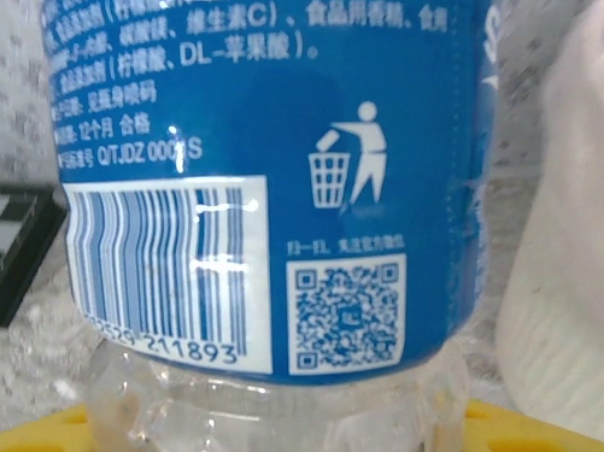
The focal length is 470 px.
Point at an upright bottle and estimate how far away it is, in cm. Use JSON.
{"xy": [270, 153], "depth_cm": 5.6}
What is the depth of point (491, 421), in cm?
7.5
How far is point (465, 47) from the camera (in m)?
0.062
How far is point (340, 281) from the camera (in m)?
0.060
